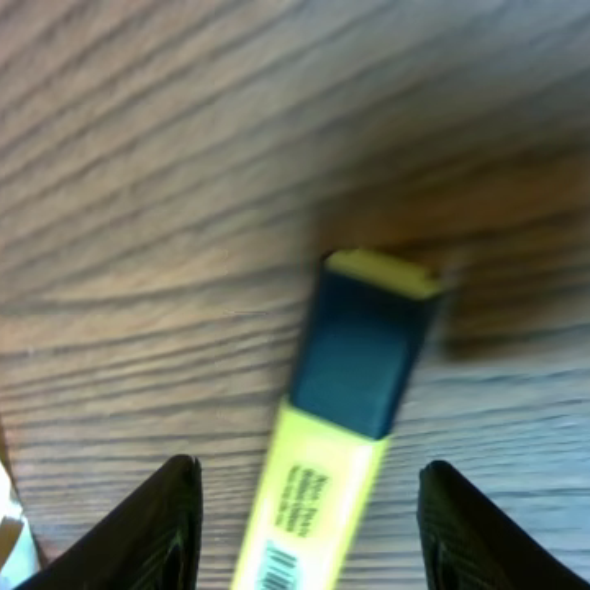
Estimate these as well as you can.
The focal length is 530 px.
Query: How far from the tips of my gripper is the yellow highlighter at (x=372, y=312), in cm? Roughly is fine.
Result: roughly 3 cm
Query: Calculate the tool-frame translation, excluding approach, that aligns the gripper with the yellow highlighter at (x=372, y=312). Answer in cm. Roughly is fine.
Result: right: 1 cm, then up: 3 cm
